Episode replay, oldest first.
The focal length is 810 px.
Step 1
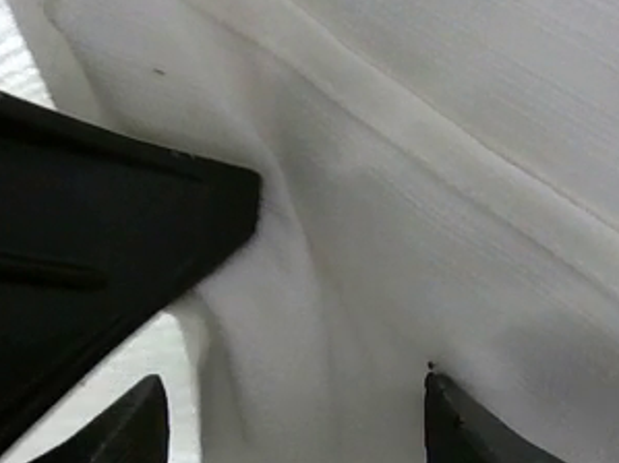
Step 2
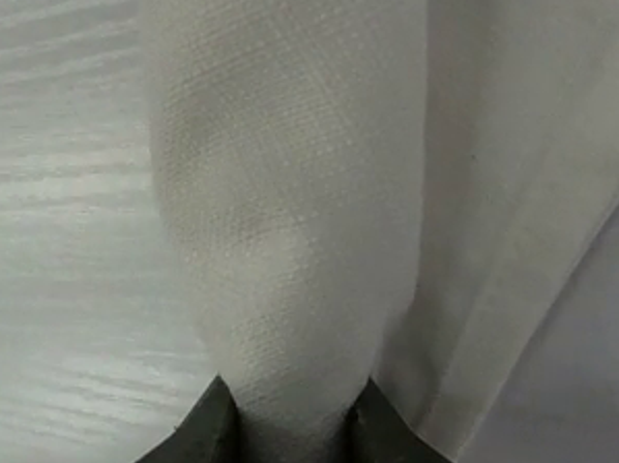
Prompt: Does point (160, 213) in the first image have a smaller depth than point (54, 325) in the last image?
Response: Yes.

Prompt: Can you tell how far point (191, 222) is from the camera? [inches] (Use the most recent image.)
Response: About 5.1 inches.

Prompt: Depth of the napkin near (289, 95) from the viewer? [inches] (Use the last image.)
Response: About 4.6 inches.

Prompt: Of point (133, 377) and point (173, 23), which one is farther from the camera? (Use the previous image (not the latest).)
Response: Point (133, 377).

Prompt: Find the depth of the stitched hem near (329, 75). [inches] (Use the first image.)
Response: About 5.6 inches.

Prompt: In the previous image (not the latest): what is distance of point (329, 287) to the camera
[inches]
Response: About 6.2 inches.

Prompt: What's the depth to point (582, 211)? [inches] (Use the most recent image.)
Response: About 4.8 inches.

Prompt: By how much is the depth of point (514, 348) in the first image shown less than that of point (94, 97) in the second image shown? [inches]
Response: 1.1 inches.

